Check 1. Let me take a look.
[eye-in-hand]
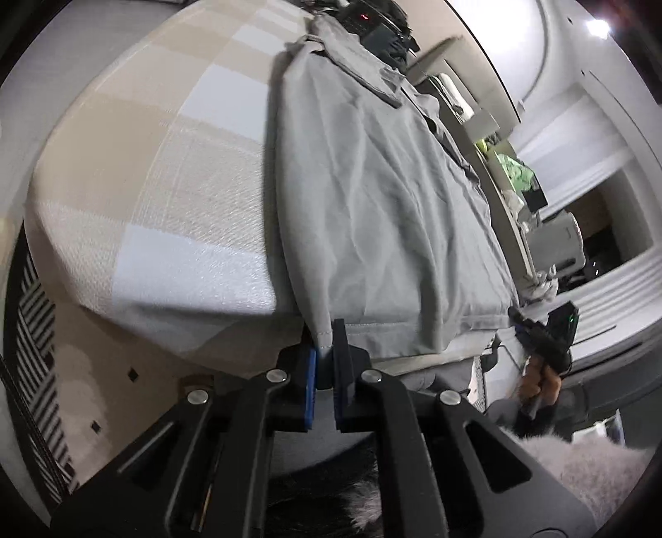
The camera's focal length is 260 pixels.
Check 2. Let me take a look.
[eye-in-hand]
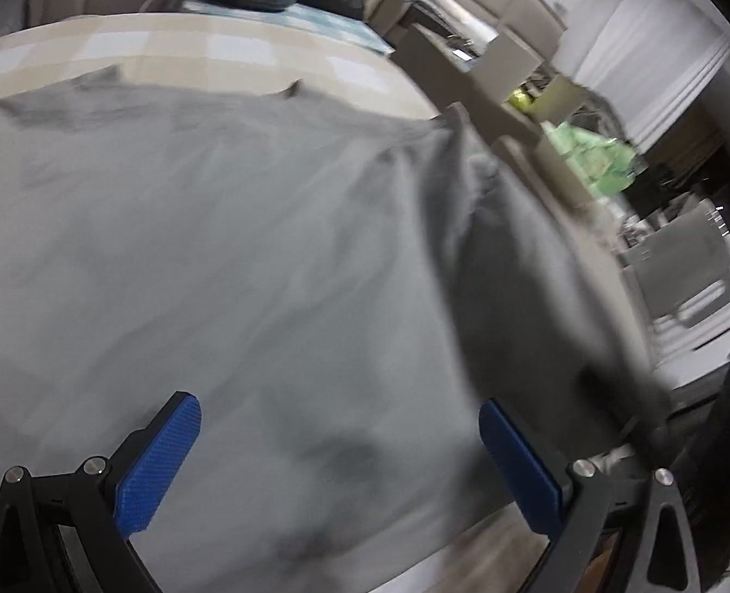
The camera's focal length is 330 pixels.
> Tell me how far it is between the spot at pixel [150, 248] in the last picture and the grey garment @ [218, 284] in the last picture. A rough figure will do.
42 mm
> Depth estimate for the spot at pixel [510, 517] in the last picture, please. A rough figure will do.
167 mm
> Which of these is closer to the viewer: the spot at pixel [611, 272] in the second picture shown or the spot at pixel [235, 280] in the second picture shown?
the spot at pixel [235, 280] in the second picture shown
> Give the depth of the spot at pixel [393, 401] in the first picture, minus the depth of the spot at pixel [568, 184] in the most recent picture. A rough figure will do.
-317 mm
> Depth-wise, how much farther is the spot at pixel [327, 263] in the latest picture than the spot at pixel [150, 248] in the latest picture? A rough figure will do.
49 mm
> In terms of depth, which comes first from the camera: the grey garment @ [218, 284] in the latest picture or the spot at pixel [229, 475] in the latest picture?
the spot at pixel [229, 475] in the latest picture
